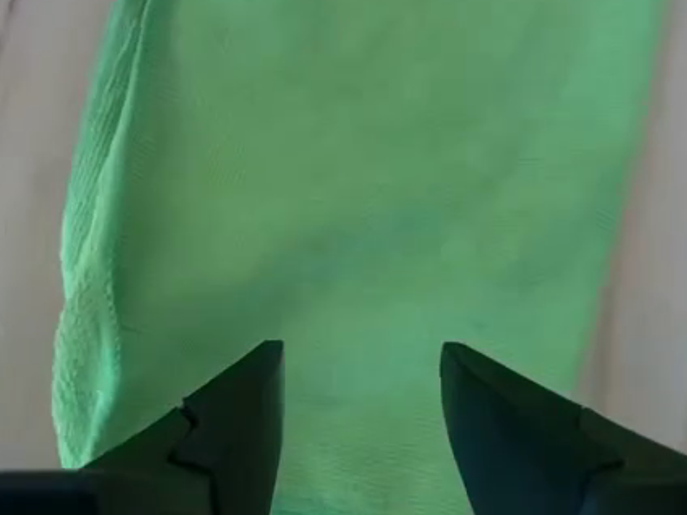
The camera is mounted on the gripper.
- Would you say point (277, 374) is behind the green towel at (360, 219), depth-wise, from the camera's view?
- no
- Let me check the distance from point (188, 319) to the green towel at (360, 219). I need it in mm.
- About 69mm, straight-line.
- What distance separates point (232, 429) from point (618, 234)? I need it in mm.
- roughly 195mm
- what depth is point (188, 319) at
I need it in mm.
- It's roughly 172mm from the lens.
